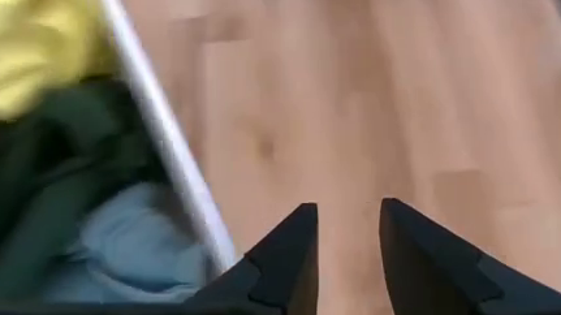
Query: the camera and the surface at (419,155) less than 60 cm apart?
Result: yes
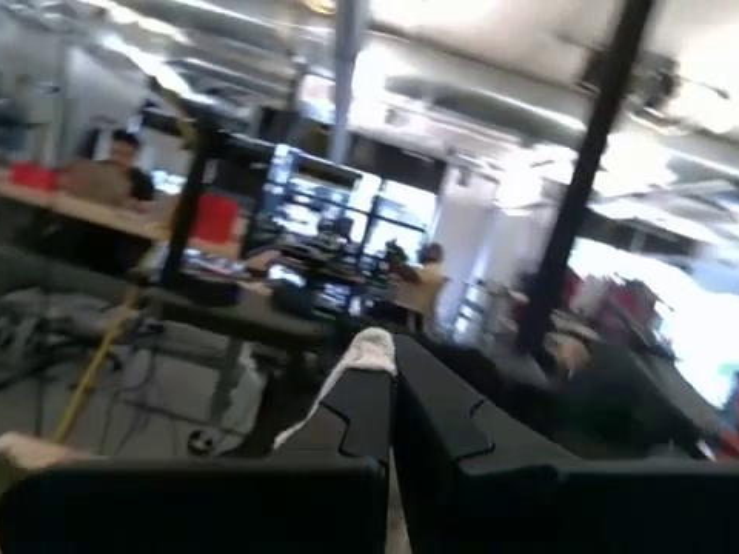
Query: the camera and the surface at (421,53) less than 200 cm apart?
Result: no
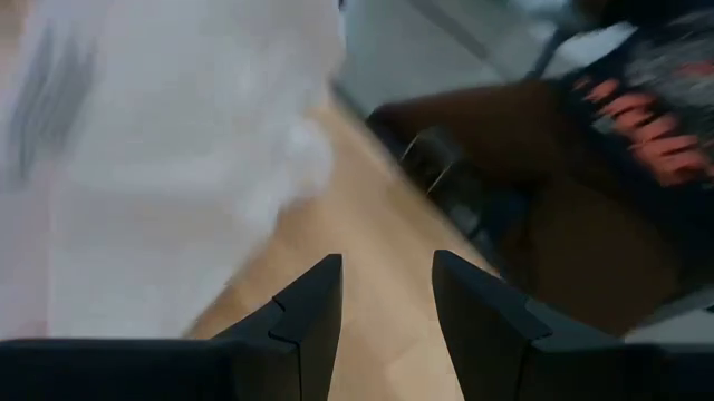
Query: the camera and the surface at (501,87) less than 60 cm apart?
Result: no
